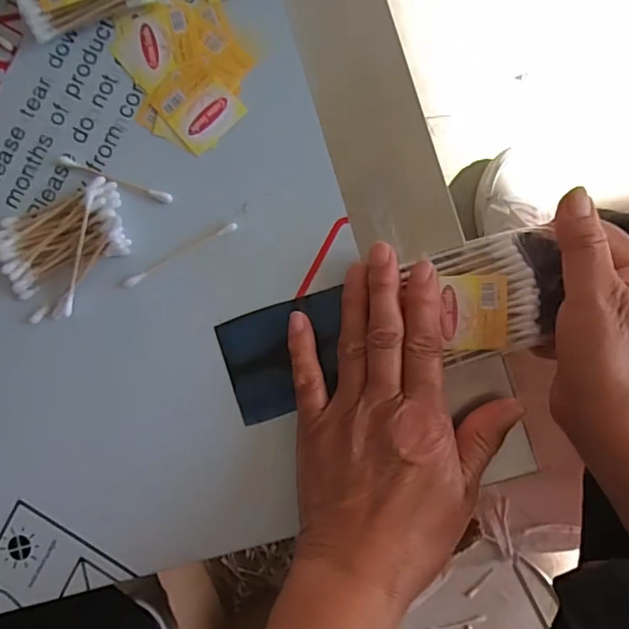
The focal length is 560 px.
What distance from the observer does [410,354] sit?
286mm

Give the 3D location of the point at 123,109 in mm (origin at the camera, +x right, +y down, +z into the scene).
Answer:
(-114, -121, 335)

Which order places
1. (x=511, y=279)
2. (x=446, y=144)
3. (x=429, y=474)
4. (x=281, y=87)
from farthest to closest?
(x=446, y=144) → (x=281, y=87) → (x=511, y=279) → (x=429, y=474)

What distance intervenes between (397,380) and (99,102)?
9.41 inches

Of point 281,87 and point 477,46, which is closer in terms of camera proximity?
point 281,87

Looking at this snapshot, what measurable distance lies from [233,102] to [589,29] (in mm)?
653

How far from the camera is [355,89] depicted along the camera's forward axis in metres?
0.32

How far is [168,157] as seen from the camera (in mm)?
328

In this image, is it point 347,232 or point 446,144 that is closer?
point 347,232

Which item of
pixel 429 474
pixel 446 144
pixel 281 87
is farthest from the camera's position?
pixel 446 144

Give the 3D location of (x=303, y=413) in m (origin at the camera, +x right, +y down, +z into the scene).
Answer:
(-0.006, 0.052, 0.297)

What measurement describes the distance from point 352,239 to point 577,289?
0.12m

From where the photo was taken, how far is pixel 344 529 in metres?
0.26

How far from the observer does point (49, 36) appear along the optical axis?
331mm

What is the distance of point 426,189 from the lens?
312 mm

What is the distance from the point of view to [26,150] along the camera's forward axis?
1.114 ft

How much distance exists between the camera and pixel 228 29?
0.33 meters

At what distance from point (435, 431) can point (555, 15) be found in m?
0.73

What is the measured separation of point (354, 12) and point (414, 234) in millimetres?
131

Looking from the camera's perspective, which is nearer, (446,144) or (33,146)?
(33,146)

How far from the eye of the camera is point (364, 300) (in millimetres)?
298

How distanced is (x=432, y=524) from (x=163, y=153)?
0.814ft

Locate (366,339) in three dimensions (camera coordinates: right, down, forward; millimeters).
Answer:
(27, 13, 293)
